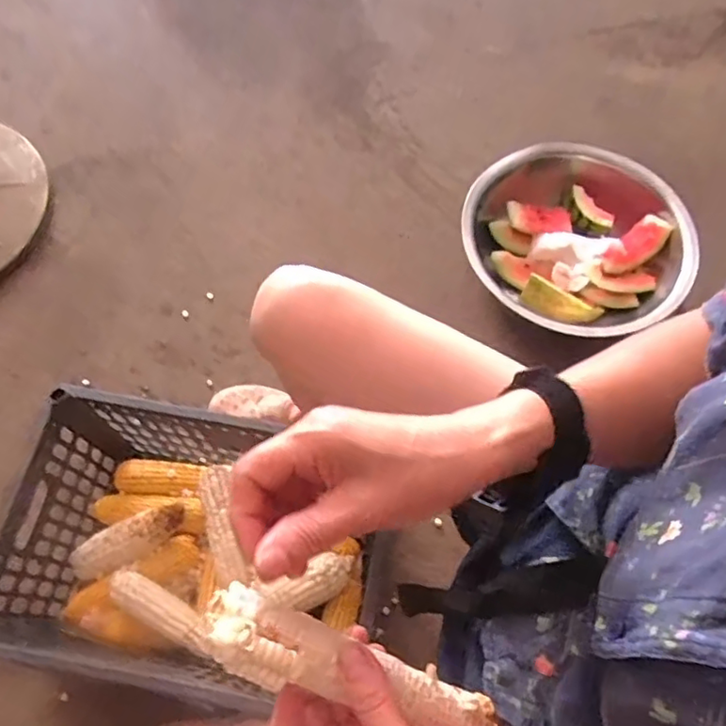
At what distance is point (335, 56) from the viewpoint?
1.286 m

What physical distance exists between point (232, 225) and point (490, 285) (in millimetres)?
511

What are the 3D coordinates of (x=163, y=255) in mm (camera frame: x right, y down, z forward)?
(-369, -198, 1110)

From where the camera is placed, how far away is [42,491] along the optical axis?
2.360ft

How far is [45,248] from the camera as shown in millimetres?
1110

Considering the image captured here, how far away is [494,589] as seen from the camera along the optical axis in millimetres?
419

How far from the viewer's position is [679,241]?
96.6cm

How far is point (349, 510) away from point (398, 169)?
0.988 meters

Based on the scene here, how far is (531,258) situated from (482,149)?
0.312 m

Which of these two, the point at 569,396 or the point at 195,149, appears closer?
the point at 569,396

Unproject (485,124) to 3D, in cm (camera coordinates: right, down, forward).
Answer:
(25.0, -48.3, 123.1)

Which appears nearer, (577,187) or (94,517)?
(94,517)

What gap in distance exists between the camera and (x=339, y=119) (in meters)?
1.185

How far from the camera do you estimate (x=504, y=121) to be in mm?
1247

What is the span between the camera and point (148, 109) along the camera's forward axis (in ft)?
4.093

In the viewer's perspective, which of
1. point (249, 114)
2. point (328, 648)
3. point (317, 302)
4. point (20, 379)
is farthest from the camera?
point (249, 114)

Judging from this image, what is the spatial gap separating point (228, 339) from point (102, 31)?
870 millimetres

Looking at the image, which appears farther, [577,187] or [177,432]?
[577,187]

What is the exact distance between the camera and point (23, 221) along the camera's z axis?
1102mm

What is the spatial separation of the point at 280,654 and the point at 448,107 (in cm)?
116.4

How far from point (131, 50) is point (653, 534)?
1490mm

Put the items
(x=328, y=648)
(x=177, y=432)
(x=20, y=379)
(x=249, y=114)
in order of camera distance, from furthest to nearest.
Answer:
1. (x=249, y=114)
2. (x=20, y=379)
3. (x=177, y=432)
4. (x=328, y=648)

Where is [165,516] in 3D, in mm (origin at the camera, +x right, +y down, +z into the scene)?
(-262, 205, 782)
